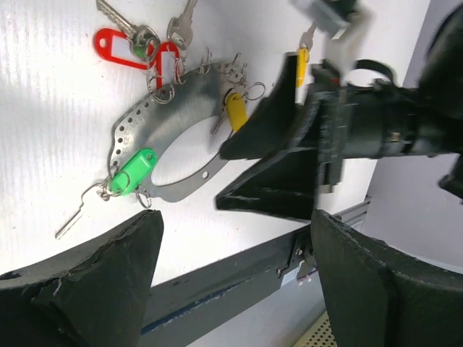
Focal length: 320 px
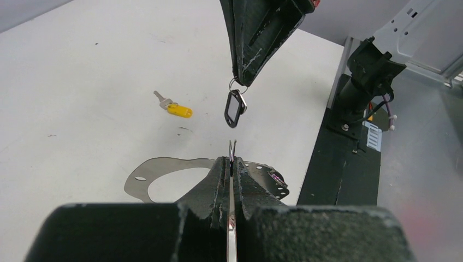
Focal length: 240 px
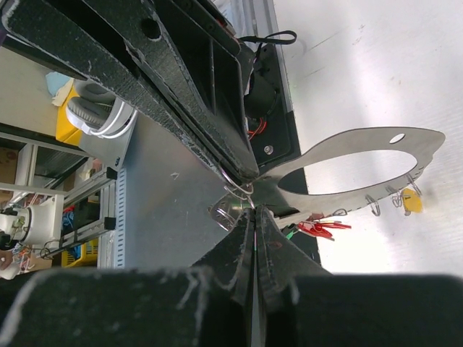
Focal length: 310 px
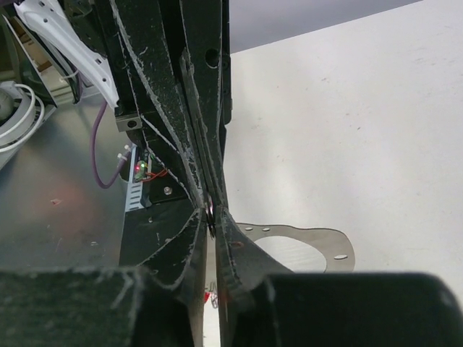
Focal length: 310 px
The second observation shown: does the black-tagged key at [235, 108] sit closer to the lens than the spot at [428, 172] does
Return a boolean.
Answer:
True
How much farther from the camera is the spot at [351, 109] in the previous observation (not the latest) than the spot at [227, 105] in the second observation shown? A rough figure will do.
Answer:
15 centimeters
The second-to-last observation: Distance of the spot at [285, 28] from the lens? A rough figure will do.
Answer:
Around 50 centimeters
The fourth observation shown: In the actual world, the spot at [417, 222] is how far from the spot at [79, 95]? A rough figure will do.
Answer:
Around 73 centimeters
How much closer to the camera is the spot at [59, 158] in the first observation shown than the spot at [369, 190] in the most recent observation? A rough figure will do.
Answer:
21 centimeters
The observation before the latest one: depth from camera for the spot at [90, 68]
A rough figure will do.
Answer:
Around 15 centimeters
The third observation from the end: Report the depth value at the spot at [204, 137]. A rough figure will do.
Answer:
Around 43 centimeters
